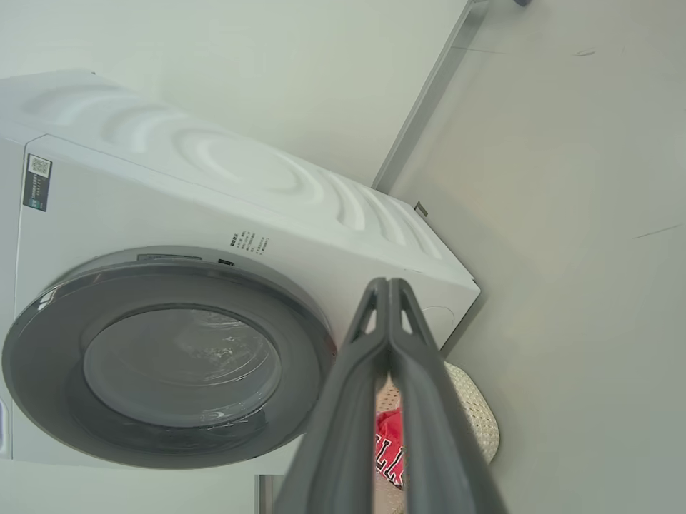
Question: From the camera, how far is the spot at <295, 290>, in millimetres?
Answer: 540 millimetres

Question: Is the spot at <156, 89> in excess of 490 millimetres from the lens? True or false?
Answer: true

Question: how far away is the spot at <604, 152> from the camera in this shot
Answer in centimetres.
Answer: 51.3 centimetres

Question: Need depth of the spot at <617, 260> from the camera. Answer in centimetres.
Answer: 43.5 centimetres

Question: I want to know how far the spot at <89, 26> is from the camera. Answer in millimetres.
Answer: 901 millimetres

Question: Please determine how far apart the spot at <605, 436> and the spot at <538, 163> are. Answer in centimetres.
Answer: 47.8 centimetres

